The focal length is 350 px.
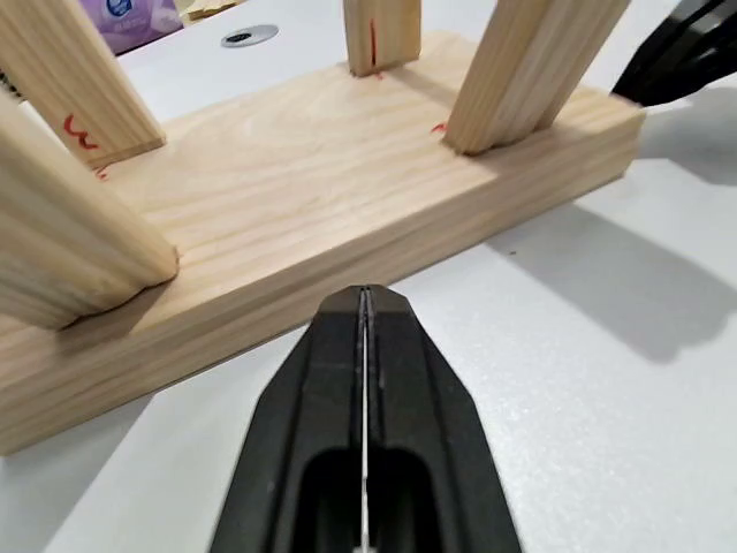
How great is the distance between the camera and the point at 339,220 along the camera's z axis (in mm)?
118

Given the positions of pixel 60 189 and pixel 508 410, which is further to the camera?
pixel 508 410

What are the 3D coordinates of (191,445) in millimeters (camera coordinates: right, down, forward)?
(-52, 48, 104)

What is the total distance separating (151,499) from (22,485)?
45 millimetres

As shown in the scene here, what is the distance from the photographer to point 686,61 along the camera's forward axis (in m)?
0.148

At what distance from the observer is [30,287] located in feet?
0.281

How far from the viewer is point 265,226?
0.400 ft

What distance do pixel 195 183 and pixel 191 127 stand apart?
5.4 cm

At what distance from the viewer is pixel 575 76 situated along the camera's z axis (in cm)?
12.4

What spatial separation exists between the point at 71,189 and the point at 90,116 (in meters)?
0.108

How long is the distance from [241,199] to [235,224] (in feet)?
0.046

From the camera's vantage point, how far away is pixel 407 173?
0.131 metres

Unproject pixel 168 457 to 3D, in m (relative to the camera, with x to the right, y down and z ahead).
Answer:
(-0.058, 0.051, 0.102)

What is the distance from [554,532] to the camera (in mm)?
80

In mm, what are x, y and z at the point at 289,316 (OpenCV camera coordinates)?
(-27, 11, 122)

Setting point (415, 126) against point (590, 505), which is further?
point (415, 126)

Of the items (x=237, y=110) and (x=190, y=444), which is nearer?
(x=190, y=444)

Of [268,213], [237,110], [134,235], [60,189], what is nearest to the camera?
[60,189]

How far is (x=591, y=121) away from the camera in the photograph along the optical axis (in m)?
0.141

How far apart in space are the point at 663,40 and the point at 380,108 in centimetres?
12.9

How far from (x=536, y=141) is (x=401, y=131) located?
54 mm

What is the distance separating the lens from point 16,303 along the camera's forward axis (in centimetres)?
8.9

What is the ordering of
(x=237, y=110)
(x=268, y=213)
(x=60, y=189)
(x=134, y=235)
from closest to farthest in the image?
(x=60, y=189) → (x=134, y=235) → (x=268, y=213) → (x=237, y=110)
